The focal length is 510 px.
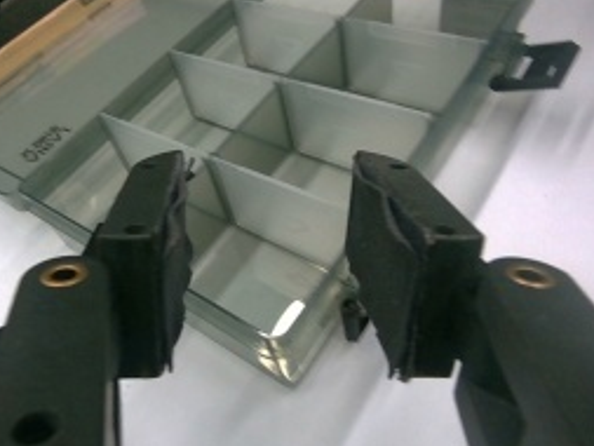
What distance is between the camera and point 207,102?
249 mm

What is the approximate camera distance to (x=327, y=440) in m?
0.16

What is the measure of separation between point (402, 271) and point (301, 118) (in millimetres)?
143

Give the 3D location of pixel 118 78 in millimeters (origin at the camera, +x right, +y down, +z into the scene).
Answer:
(-108, -88, 297)

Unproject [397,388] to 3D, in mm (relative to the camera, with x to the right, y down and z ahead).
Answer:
(32, 53, 169)

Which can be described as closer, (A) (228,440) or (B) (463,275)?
(B) (463,275)

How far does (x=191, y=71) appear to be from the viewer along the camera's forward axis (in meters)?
0.24

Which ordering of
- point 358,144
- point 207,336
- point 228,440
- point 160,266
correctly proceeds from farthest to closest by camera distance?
point 358,144
point 207,336
point 228,440
point 160,266

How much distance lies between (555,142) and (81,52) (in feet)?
0.92

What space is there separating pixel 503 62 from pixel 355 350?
0.13 meters

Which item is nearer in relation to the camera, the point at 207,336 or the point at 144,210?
the point at 144,210

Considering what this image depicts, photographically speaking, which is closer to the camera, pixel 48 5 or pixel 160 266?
pixel 160 266

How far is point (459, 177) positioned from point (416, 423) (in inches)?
4.11

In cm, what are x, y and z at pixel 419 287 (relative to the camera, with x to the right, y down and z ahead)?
(1.9, 1.0, 8.3)

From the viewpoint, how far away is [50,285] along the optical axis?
69mm

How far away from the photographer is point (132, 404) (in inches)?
6.86

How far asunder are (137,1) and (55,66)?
83 millimetres

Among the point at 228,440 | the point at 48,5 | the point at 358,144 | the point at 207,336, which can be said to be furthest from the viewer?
the point at 48,5

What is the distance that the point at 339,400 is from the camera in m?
0.17

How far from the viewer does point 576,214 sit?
0.664ft

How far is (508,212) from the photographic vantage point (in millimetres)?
207

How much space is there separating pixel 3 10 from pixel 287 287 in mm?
2225

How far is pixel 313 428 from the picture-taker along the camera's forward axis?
0.16 metres
